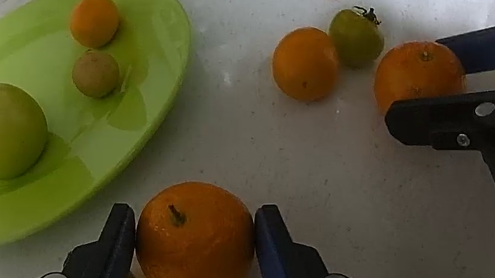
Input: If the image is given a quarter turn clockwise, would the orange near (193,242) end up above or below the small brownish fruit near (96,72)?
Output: Below.
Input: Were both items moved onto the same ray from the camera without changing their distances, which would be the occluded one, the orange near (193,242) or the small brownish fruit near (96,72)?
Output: The small brownish fruit.
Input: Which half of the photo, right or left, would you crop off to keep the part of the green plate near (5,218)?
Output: Right.
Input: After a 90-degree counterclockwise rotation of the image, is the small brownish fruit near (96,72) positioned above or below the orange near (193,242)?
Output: Below.
